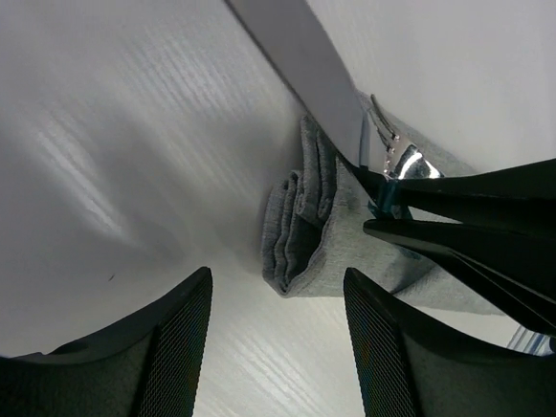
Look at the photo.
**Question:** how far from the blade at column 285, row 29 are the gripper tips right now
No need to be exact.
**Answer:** 101 millimetres.

